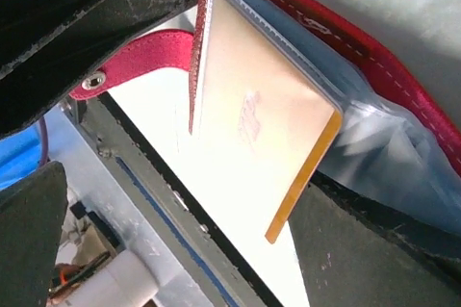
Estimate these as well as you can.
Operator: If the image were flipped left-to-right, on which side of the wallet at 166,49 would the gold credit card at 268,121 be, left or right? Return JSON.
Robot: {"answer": "left"}
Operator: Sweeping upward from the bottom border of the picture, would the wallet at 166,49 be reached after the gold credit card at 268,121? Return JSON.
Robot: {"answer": "yes"}
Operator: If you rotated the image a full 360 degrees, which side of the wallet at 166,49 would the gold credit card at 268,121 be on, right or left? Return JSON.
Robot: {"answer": "right"}
